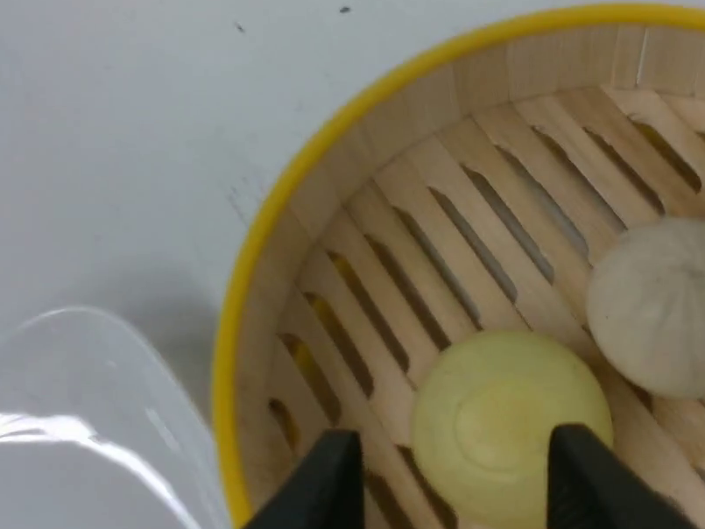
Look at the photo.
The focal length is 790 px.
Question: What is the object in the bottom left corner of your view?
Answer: A shiny, pale dish

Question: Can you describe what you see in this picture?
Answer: A yellow-rimmed, slatted wooden steamer basket holding a yellowish bun and a whitish bun sits on a white surface beside a pale dish, with my dark gripper fingers at the bottom.

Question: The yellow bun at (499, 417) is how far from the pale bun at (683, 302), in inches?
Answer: About 2.2 in

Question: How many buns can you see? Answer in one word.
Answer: Two

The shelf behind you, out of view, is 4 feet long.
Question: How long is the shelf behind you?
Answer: 4 feet

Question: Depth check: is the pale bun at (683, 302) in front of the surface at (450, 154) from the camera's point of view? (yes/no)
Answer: Yes

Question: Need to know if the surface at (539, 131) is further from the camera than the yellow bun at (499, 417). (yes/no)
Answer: Yes

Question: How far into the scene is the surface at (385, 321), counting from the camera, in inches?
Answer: About 9.9 in

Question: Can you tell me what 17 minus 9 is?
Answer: 8

